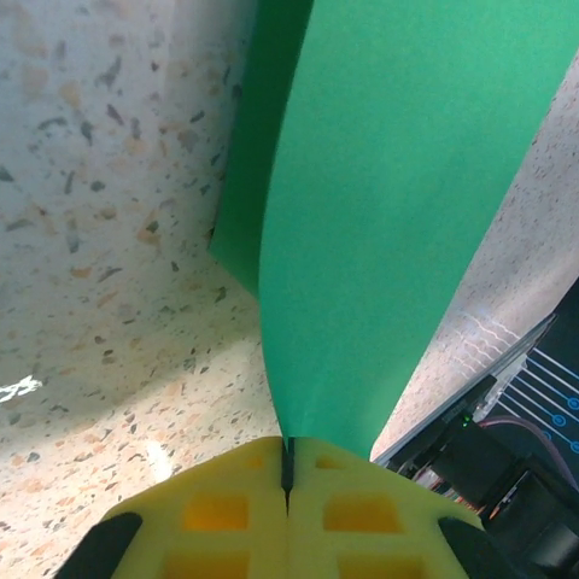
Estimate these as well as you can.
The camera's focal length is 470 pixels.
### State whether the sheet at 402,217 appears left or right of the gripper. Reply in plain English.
In this image, the sheet at 402,217 sits on the gripper's right.

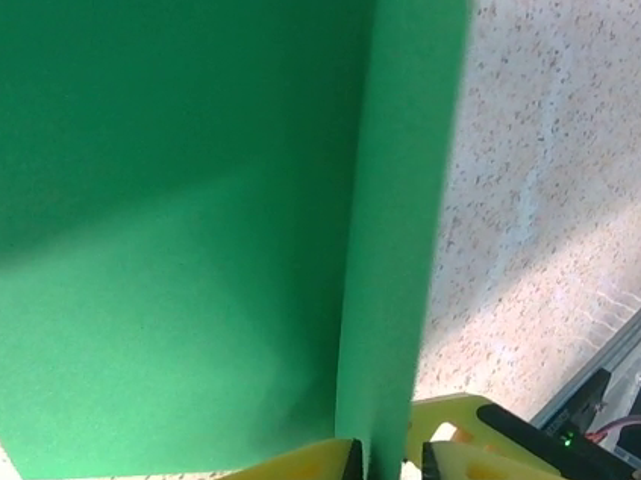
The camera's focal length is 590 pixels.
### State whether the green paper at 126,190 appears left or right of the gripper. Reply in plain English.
In this image, the green paper at 126,190 sits on the gripper's left.

